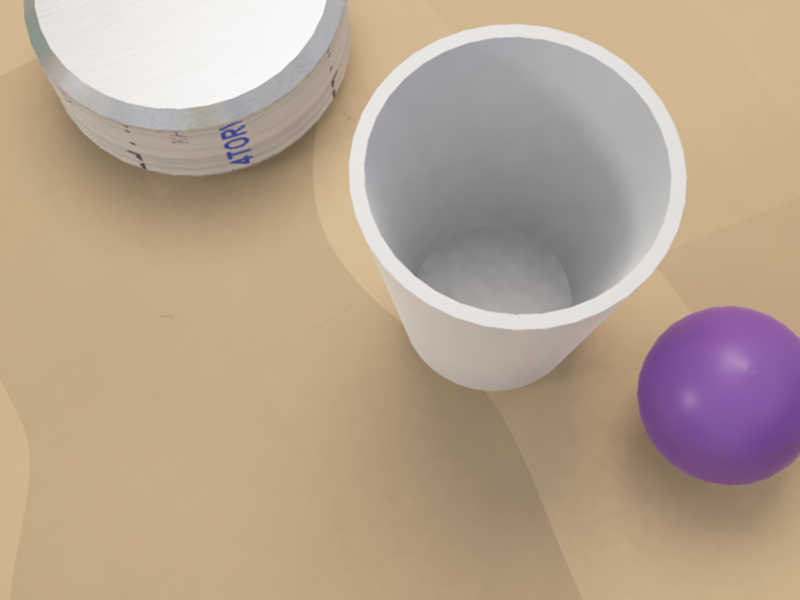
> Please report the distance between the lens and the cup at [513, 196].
309 mm
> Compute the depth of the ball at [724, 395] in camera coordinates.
269 mm
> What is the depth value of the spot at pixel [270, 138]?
321 mm
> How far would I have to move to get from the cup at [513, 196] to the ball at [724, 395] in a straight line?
76 mm
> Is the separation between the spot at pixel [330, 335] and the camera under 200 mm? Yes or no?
no
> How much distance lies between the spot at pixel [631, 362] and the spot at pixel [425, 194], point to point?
71 mm
